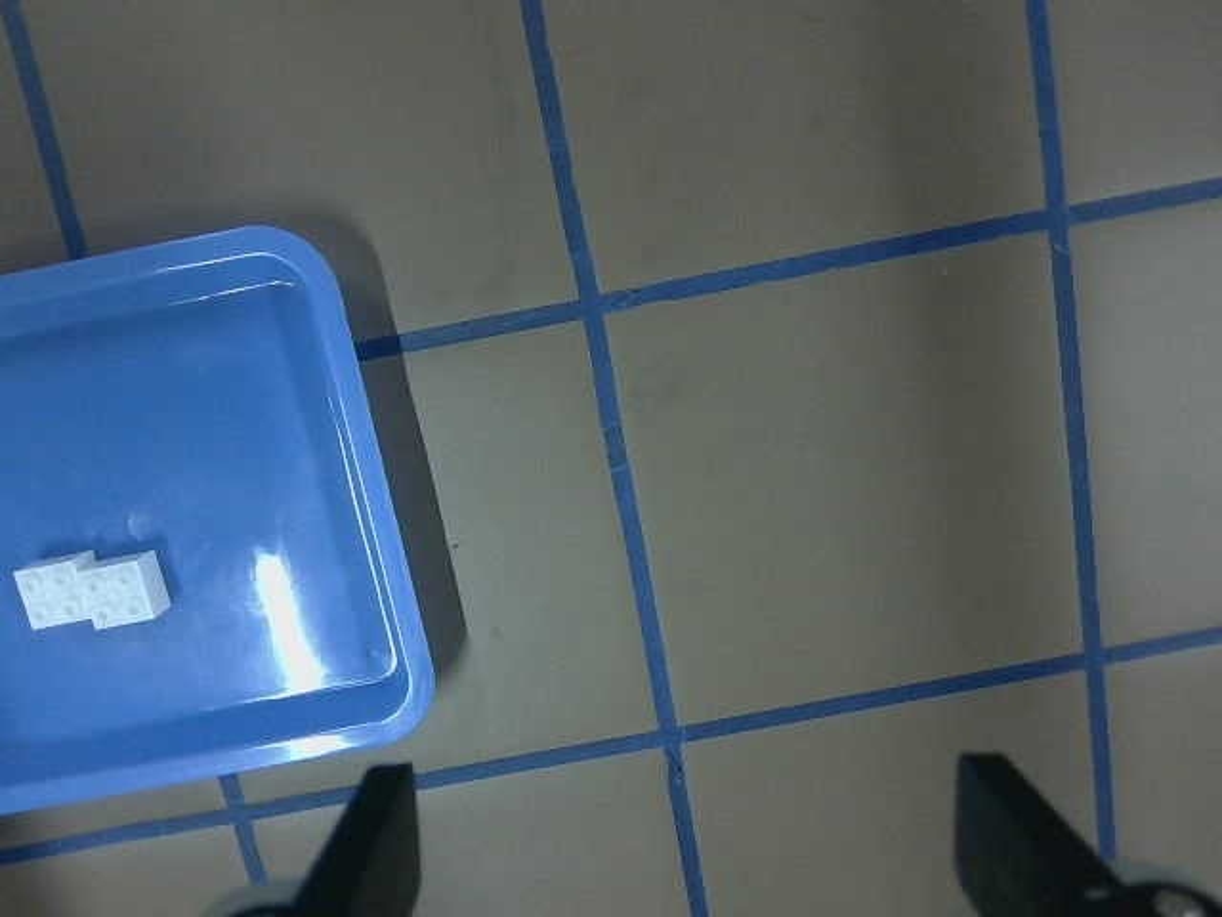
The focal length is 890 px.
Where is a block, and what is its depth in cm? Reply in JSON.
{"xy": [48, 583], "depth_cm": 45.1}
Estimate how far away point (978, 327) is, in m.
0.456
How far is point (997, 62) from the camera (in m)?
0.431
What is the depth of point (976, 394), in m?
0.462
